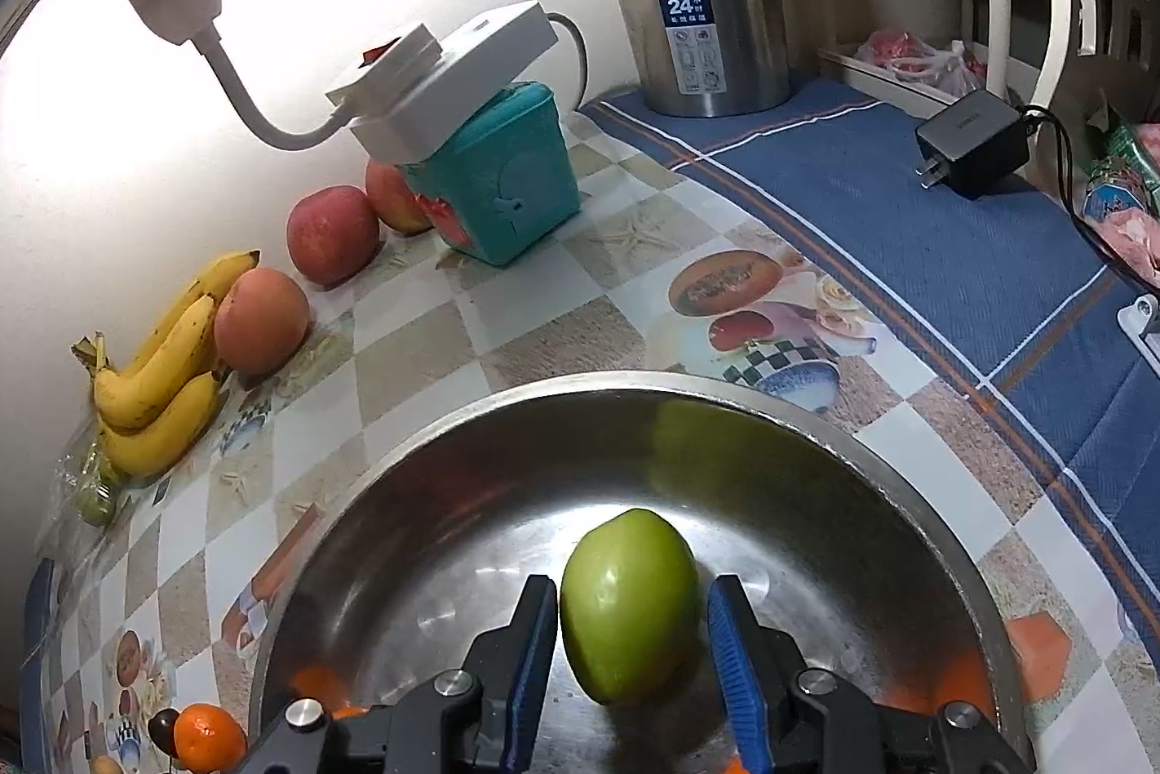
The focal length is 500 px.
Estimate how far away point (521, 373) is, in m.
0.211
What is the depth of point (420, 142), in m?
0.175
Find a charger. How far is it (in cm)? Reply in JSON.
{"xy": [971, 144], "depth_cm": 18.8}
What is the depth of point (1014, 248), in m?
0.189
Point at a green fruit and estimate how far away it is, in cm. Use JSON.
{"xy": [631, 605], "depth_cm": 11.7}
